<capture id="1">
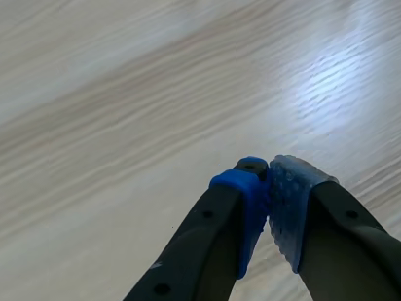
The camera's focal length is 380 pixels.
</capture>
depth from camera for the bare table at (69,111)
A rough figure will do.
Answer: 26 cm
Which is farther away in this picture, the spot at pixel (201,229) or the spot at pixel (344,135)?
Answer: The spot at pixel (344,135)
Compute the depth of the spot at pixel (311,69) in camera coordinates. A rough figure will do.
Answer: 24 cm
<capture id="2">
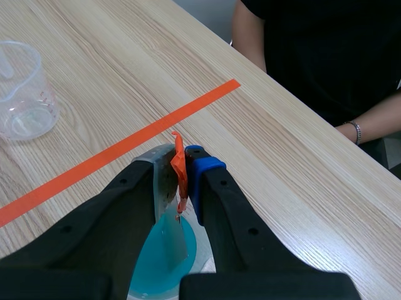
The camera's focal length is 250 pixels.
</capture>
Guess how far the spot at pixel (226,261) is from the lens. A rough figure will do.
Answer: 7 cm
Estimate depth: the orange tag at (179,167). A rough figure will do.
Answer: 11 cm
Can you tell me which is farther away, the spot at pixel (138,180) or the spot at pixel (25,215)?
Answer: The spot at pixel (25,215)
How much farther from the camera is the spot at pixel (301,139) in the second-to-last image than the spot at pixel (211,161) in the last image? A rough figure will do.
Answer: 12 cm
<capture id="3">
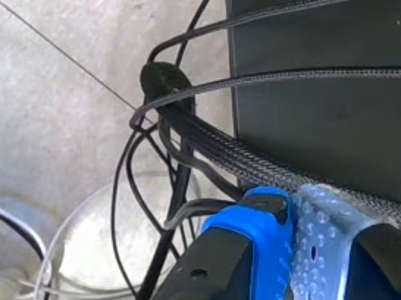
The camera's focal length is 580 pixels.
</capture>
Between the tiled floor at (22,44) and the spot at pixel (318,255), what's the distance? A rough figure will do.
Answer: 74 cm
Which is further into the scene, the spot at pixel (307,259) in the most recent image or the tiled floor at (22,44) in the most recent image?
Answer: The tiled floor at (22,44) in the most recent image
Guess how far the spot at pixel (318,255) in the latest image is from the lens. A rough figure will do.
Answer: 11 cm
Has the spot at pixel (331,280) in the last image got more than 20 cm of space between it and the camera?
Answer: No
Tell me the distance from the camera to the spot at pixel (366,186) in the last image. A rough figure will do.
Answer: 31 cm
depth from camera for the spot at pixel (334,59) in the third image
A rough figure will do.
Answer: 30 cm
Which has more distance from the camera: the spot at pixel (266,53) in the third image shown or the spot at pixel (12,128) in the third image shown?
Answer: The spot at pixel (12,128) in the third image shown
